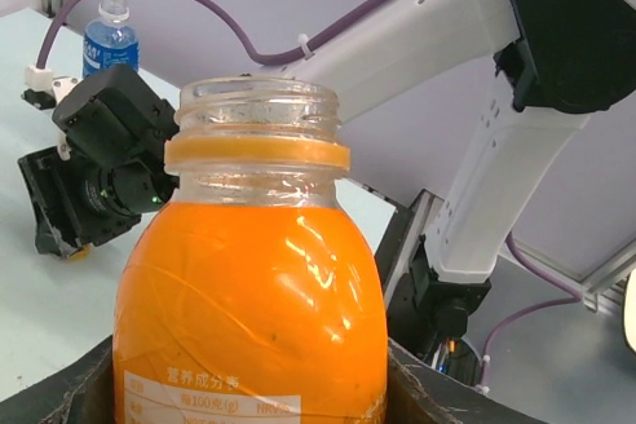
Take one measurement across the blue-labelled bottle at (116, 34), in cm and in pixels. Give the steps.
Real span ≈ 5.6 cm
Edge pixels: (84, 34), (136, 34)
Apparent span = 136 − 84 = 52 px
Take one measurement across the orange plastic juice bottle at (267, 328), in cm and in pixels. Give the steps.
Real span ≈ 5.3 cm
Edge pixels: (115, 328), (384, 328)
Apparent span = 384 − 115 = 269 px
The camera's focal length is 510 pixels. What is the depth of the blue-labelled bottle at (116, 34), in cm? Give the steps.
Distance = focal length × real span / apparent span = 510 × 5.6 / 52 = 54.9 cm
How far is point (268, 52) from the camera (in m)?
0.80
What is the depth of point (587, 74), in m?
0.31
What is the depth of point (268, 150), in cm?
9.4
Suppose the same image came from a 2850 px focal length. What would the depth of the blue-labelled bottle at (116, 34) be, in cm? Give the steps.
Distance = focal length × real span / apparent span = 2850 × 5.6 / 52 = 306.9 cm
